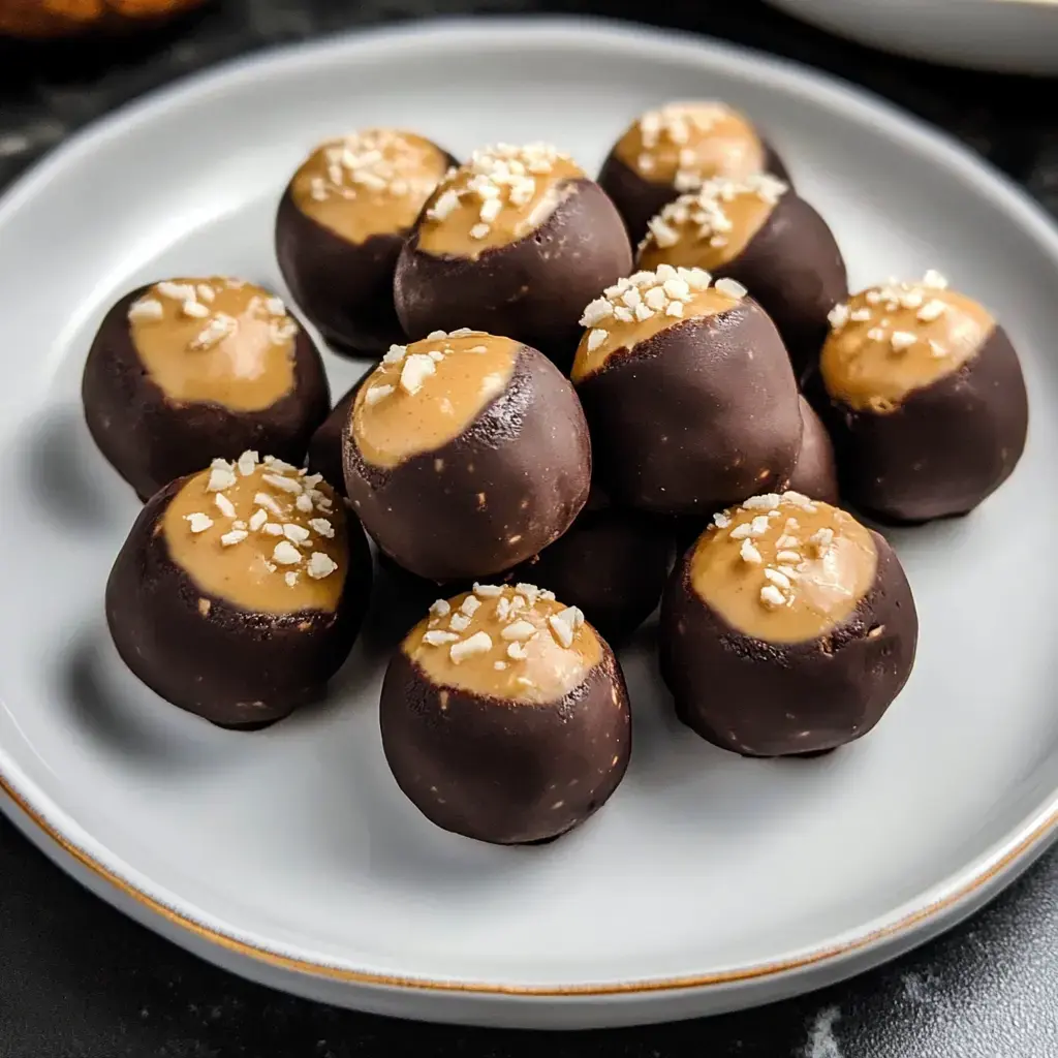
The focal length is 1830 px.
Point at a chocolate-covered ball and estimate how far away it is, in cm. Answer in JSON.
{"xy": [239, 591], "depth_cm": 20.9}
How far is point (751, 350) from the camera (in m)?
0.213
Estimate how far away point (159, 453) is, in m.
0.226
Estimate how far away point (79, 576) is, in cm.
23.0
